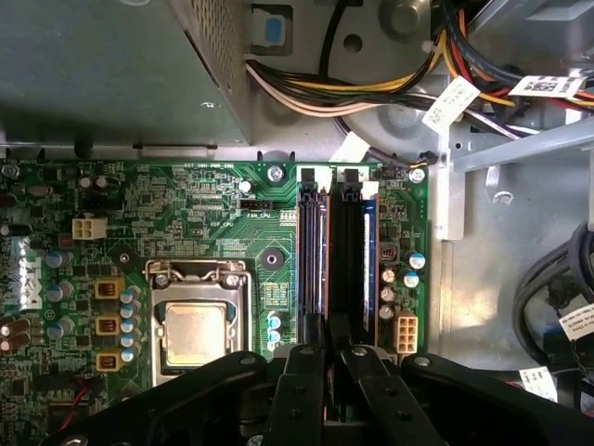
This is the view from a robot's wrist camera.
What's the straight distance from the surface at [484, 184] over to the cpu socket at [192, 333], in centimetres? 17.9
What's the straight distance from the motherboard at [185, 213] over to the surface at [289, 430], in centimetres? 13.5
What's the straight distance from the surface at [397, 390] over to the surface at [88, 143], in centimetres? 18.6
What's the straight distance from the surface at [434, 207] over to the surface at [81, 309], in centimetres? 19.3
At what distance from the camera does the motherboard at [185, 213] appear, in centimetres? 18.7
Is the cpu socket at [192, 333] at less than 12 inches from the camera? Yes
